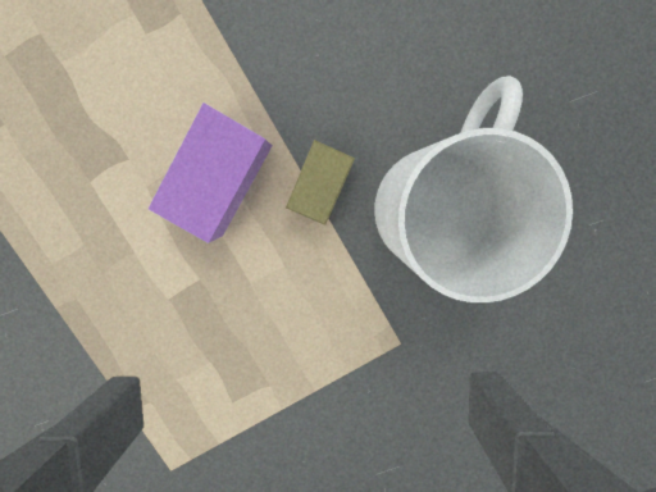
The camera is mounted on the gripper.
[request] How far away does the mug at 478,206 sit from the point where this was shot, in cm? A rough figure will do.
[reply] Roughly 28 cm from the viewpoint.
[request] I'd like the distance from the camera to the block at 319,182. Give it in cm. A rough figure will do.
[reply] About 26 cm.
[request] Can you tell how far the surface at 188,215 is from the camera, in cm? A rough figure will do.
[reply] Around 25 cm.
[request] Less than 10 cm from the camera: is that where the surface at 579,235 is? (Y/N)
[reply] N
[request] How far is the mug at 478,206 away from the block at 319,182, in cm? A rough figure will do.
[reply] Roughly 12 cm.
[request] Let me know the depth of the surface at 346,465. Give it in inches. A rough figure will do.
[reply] Roughly 12 in from the viewpoint.
